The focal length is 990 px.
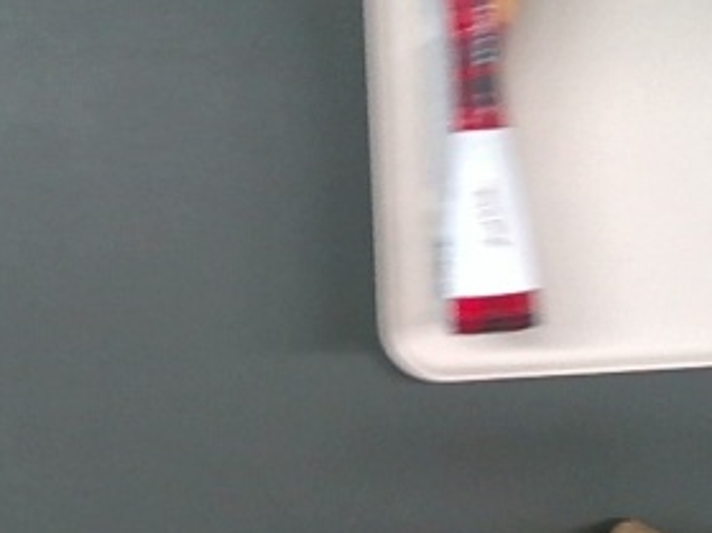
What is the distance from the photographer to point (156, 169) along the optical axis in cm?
54.2

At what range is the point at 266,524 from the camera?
562 millimetres

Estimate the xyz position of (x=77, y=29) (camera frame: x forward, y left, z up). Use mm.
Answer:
(533, 150, 127)

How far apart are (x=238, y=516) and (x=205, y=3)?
0.935ft

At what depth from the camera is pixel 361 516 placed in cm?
56.5

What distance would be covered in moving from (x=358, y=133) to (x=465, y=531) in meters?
0.233

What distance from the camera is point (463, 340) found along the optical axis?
0.558m

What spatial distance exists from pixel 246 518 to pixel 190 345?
10.7 cm

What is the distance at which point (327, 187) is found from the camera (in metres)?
0.549

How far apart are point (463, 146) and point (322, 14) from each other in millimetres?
131

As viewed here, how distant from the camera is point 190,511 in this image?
0.559 meters

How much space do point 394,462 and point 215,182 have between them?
18.7 cm

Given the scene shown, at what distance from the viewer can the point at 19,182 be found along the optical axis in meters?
0.537

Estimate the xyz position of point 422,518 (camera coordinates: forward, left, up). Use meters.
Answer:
(0.568, -0.038, -0.146)

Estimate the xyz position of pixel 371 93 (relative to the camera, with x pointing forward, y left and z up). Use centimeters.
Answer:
(54.6, -0.6, 9.1)

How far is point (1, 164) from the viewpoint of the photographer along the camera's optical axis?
0.535m

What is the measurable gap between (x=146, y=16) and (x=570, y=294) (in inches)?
10.77

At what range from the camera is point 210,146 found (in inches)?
21.37
